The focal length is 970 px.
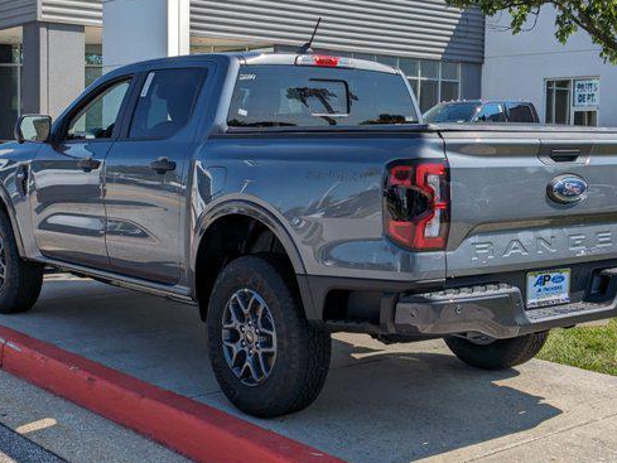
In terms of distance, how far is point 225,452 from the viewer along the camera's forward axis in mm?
4529

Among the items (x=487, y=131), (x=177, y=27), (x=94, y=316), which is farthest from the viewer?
(x=177, y=27)

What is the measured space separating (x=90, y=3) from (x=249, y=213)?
18.8 meters

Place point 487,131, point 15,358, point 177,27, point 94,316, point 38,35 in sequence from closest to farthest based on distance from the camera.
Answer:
point 487,131 < point 15,358 < point 94,316 < point 177,27 < point 38,35

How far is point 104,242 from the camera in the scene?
20.8 ft

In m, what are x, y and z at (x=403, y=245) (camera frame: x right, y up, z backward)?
(0.42, -0.06, -4.27)

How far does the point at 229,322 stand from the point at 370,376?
1.18 m

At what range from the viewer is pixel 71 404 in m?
5.53

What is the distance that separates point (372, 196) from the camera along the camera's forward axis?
434 cm

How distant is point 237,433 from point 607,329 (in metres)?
3.64

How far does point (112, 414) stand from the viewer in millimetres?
5253

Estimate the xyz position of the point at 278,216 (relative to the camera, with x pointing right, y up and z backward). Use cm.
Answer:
(-15, 8, -481)

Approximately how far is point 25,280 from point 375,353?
2848 mm

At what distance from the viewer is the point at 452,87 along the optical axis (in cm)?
2956

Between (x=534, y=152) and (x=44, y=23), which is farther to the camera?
(x=44, y=23)

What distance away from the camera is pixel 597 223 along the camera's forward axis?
16.3 feet

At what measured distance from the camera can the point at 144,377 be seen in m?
5.81

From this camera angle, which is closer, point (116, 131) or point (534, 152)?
point (534, 152)

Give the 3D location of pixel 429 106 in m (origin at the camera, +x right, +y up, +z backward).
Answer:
(3.58, 3.69, -28.43)

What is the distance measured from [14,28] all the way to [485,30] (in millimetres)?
14513

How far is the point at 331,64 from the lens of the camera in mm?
6186

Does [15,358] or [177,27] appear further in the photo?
[177,27]

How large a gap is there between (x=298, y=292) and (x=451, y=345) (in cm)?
155
